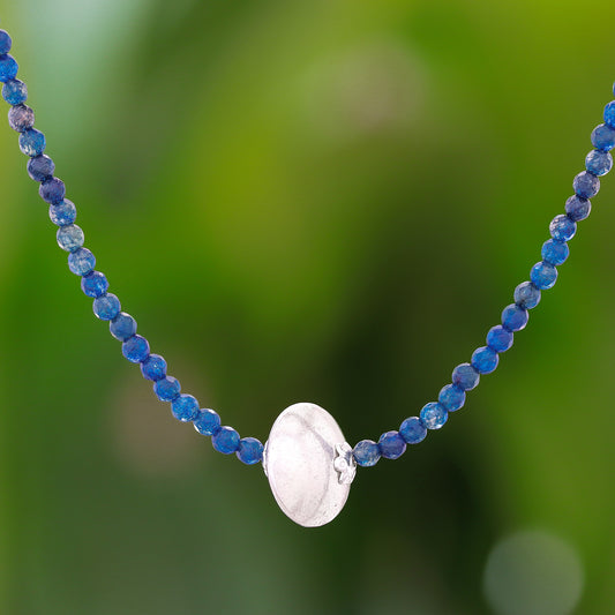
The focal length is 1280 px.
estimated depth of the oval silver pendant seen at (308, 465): 15.4 cm
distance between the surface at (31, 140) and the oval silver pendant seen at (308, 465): 5.3 cm
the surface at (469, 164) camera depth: 17.4 cm
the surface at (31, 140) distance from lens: 15.8 cm
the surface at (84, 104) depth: 17.9 cm
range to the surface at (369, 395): 17.5 cm
